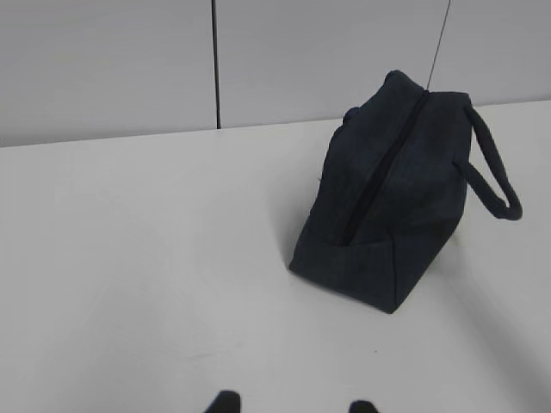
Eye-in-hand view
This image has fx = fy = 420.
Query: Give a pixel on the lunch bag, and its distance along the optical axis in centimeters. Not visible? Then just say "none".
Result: (396,203), 35.4 cm
